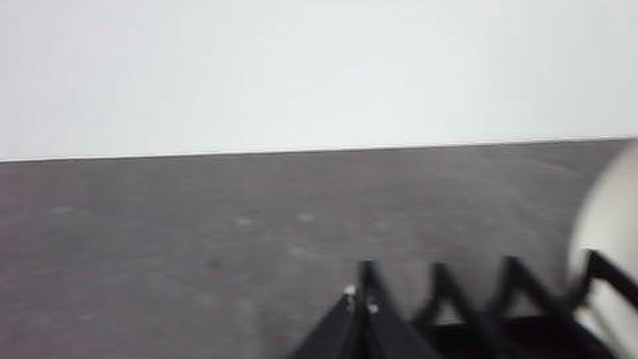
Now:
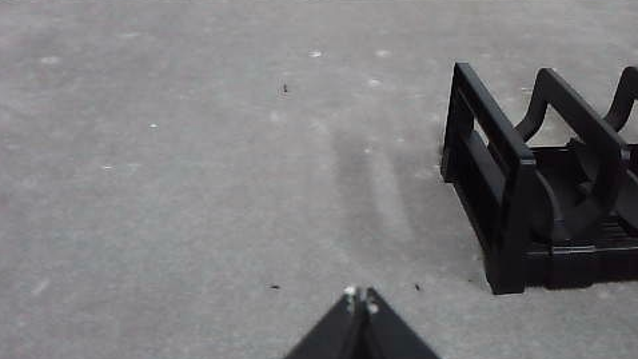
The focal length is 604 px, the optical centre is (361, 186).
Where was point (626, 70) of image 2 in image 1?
[507, 260]
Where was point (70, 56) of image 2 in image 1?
[3, 239]
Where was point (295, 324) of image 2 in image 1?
out of view
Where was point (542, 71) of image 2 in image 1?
[436, 263]
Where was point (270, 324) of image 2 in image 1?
out of view
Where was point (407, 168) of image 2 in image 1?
hidden
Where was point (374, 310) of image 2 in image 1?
on the gripper
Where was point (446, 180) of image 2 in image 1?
out of view
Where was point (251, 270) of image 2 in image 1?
out of view
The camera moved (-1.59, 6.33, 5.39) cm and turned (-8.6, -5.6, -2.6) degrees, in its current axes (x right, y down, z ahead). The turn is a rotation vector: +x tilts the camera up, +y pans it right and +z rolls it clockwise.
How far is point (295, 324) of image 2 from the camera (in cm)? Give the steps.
In image 1: out of view, so can't triangulate
Depth ≈ 28.1 cm
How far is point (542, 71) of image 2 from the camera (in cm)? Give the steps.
In image 1: (436, 263)
Lens distortion: small
Without the rotation = (436, 263) rotated by (8.6, 5.6, 2.6) degrees = (495, 177)
Shift in y = 177 - 71 = 106 px
Pixels from centre = 177 - 186 = -9 px
Depth = (focal length × move down - pixels from centre × move ahead) / shift = (604 × 6.33 - (-9) × 5.39) / 106 = (3823.32 - (-48.51)) / 106 = 3871.83 / 106 = 36.5 cm
